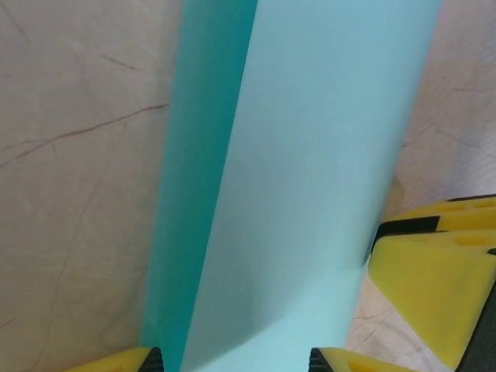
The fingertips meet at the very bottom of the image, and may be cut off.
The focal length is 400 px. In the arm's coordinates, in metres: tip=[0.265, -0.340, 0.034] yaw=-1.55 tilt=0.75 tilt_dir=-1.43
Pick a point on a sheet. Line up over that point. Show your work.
Sheet: at (299, 173)
Spot straight below the gripper: (204, 344)
Error right in the image: about 0.032 m
Error up in the image: about 0.038 m
Image right, in the arm's axes = (cos(yaw), sin(yaw)) = (cos(-1.55), sin(-1.55)) = (0.021, -1.000)
Image up, in the arm's axes = (-sin(yaw), cos(yaw)) = (1.000, 0.021)
Move = error right * image right + error up * image up = 0.032 * (0.021, -1.000) + 0.038 * (1.000, 0.021) = (0.039, -0.031) m
Target = tip + move = (0.265, -0.340) + (0.039, -0.031) = (0.304, -0.371) m
Distance to move = sqrt(0.039^2 + (-0.031)^2) = 0.050 m
Already lined up (within 0.02 m)? 0.050 >= 0.02, so no
